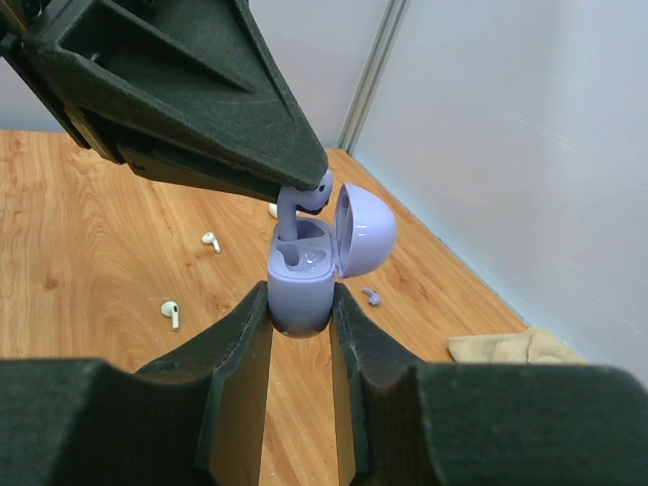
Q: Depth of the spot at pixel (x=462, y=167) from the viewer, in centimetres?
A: 71.1 centimetres, roughly.
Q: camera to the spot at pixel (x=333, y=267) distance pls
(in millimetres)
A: Roughly 120 millimetres.
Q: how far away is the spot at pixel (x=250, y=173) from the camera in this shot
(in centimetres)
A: It's about 13.2 centimetres away.
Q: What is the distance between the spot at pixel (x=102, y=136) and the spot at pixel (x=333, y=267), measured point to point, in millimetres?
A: 92 millimetres or so.
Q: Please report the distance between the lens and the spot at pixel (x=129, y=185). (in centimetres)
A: Looks like 57.3 centimetres.
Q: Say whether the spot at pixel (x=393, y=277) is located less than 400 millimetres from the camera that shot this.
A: Nope.
